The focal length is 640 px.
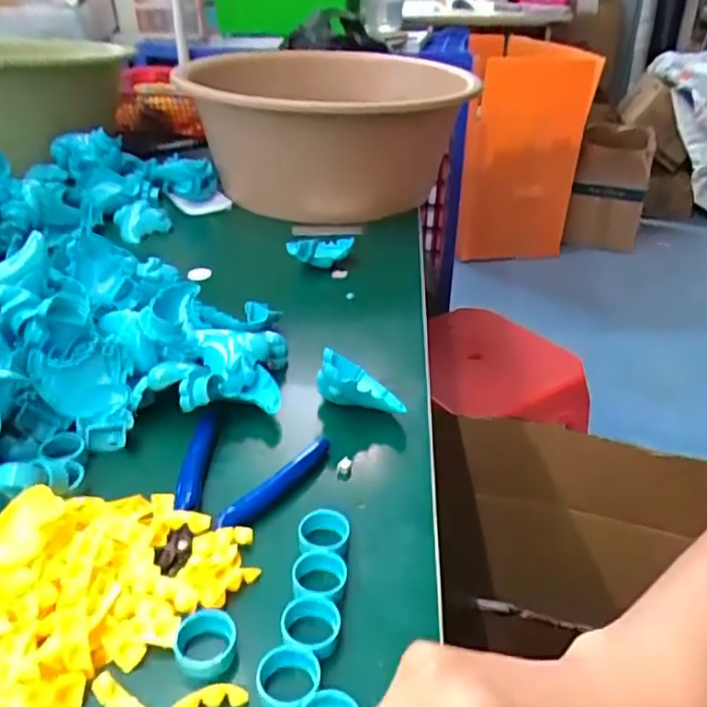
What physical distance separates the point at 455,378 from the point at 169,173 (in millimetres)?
494

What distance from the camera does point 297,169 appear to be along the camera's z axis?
72.9 cm

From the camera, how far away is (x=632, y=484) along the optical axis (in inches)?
28.25

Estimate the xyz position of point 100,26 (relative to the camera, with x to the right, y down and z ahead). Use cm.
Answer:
(-48.0, -62.1, 120.5)

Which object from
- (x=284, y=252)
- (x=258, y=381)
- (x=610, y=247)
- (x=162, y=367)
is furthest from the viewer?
(x=610, y=247)

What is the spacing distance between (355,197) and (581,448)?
409 mm

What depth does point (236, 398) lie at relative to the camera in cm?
40.1

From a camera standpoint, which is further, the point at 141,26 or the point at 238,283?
the point at 141,26

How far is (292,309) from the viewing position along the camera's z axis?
0.60 m

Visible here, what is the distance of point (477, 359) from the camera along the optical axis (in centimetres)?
96.8

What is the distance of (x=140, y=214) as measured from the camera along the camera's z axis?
664 mm

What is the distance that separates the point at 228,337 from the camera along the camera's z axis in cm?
43.0

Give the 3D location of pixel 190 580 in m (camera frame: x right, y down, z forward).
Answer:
(-0.074, 0.103, 0.289)

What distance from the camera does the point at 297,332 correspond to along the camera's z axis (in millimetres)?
620

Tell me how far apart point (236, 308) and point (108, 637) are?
375 mm

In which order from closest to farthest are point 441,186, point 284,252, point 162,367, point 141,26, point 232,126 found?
point 162,367 → point 284,252 → point 232,126 → point 141,26 → point 441,186

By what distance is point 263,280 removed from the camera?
0.58 metres

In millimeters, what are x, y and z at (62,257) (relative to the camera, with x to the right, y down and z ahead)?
(-212, -70, 463)

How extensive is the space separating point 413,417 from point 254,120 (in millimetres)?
373

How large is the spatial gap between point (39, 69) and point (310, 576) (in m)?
0.65

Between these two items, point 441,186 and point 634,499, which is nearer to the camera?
point 634,499

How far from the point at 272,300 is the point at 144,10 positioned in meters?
0.81
